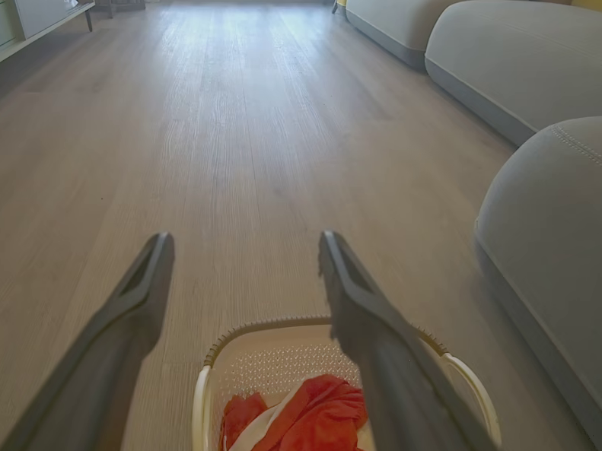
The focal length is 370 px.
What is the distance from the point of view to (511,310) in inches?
25.92

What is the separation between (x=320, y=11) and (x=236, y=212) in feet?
8.430

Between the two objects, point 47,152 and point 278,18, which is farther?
point 278,18

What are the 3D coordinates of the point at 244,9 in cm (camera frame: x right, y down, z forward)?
(-43.7, -170.1, 279.9)

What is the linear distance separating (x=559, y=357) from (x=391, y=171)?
651 millimetres

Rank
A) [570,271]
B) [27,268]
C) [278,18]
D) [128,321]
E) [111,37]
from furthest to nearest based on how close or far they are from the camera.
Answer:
[278,18]
[111,37]
[27,268]
[570,271]
[128,321]

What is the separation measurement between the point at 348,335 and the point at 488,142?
1372 mm

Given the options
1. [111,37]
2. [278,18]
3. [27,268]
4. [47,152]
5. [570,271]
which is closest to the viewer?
[570,271]

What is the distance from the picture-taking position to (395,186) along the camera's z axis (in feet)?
3.417

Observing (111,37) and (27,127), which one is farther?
(111,37)

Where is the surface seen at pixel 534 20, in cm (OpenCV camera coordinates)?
(71.4, -62.8, 116.0)

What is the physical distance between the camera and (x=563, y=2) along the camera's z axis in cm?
155.3

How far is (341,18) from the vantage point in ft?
8.686

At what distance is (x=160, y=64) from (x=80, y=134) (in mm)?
748

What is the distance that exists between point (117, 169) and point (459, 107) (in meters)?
1.270

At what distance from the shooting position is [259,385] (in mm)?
540

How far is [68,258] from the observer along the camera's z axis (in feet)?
2.423

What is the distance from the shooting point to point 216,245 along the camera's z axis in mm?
810

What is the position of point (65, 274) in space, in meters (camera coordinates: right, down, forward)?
(-0.471, 0.100, 0.707)

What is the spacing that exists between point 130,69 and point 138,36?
621mm

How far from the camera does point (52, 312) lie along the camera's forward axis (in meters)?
0.641

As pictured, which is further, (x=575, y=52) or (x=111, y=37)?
(x=111, y=37)

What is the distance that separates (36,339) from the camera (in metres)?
0.598
